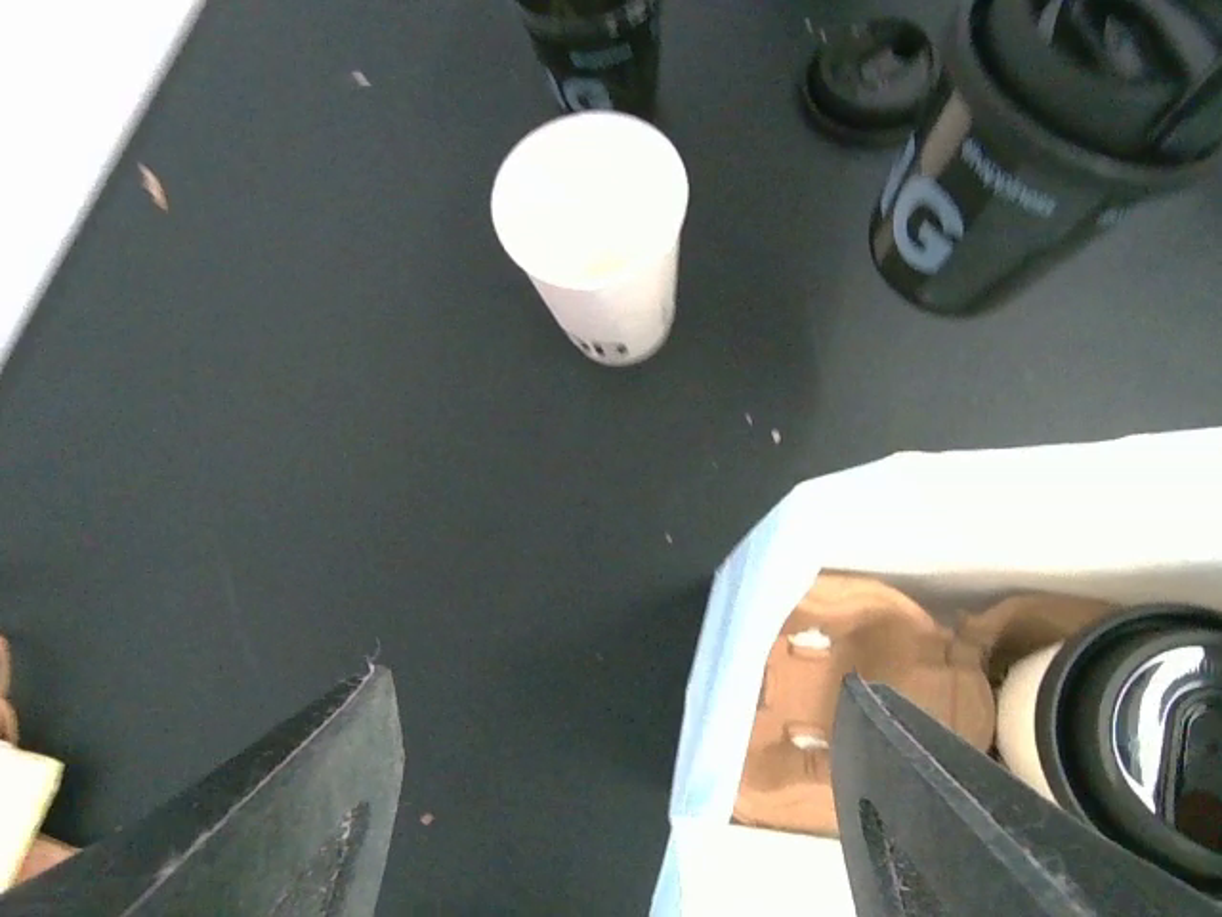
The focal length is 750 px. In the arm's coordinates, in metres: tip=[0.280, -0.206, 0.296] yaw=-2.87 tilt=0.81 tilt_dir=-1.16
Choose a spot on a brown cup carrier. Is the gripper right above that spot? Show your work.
Brown cup carrier: pixel (860, 625)
Spot straight below the gripper: (704, 736)
Gap right in the image ≈ 0.072 m
Gap up in the image ≈ 0.047 m
Image right, in the arm's axes = (cos(yaw), sin(yaw)) = (cos(-2.87), sin(-2.87)) = (-0.963, -0.268)
Image up, in the arm's axes = (-sin(yaw), cos(yaw)) = (0.268, -0.963)
Move = gap right * image right + gap up * image up = 0.072 * (-0.963, -0.268) + 0.047 * (0.268, -0.963) = (-0.057, -0.065) m
New position = tip + move = (0.280, -0.206) + (-0.057, -0.065) = (0.223, -0.271) m
Distance to move = sqrt((-0.057)^2 + (-0.065)^2) = 0.086 m
Lined up (within 0.02 m)? 0.086 >= 0.02, so no
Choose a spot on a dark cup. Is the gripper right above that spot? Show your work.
Dark cup: pixel (596, 46)
Spot straight below the gripper: (704, 736)
Gap right in the image ≈ -0.043 m
Gap up in the image ≈ 0.343 m
Image right, in the arm's axes = (cos(yaw), sin(yaw)) = (cos(-2.87), sin(-2.87)) = (-0.963, -0.268)
Image up, in the arm's axes = (-sin(yaw), cos(yaw)) = (0.268, -0.963)
Move = gap right * image right + gap up * image up = -0.043 * (-0.963, -0.268) + 0.343 * (0.268, -0.963) = (0.133, -0.319) m
New position = tip + move = (0.280, -0.206) + (0.133, -0.319) = (0.413, -0.525) m
Distance to move = sqrt(0.133^2 + (-0.319)^2) = 0.346 m
Lined up (within 0.02 m)? 0.346 >= 0.02, so no
